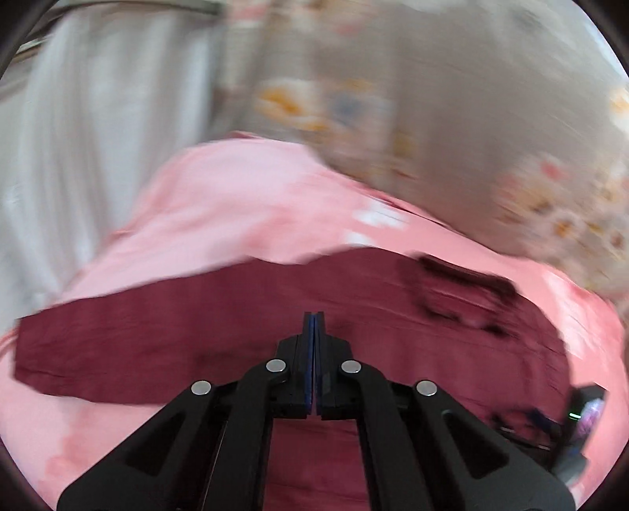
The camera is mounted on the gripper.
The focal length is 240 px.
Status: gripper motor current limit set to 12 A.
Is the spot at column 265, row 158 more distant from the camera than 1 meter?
No

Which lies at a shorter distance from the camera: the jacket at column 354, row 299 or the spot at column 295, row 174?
The jacket at column 354, row 299 sits closer.

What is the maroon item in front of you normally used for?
It is a garment, normally worn on the upper body.

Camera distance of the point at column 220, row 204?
Estimated at 0.369 meters.

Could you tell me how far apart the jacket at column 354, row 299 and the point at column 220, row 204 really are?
That's roughly 0.254 meters.

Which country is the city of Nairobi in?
Kenya

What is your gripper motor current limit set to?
12 A

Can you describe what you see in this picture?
A maroon long-sleeved garment lies on pink fabric in front of a black gripper, with a grey floral fabric and a pale curtain-like cloth behind it.

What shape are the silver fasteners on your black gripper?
They are round.

